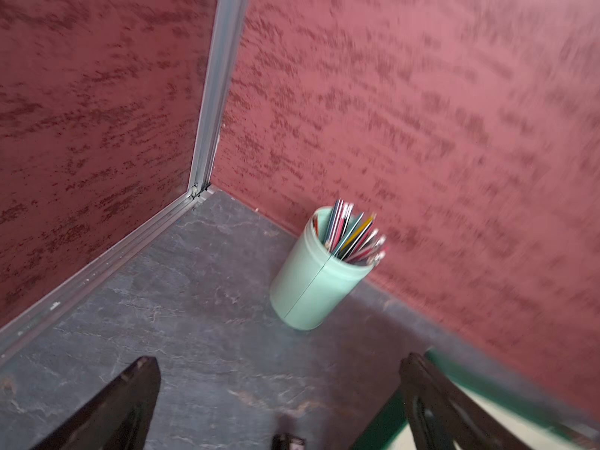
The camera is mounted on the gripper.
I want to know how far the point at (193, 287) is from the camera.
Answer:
~370 mm.
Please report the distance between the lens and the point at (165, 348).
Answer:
~303 mm.
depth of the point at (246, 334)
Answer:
~361 mm.
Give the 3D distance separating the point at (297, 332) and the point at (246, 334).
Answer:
~83 mm.
